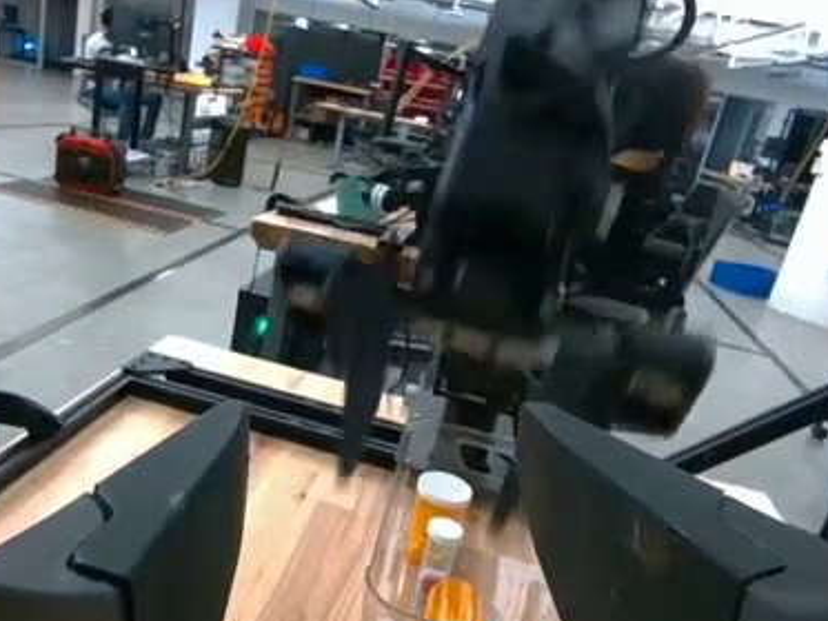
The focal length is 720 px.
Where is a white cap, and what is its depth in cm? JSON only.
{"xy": [442, 486], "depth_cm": 60.0}
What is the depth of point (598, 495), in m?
0.082
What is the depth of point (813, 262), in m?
4.868
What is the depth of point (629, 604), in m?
0.076
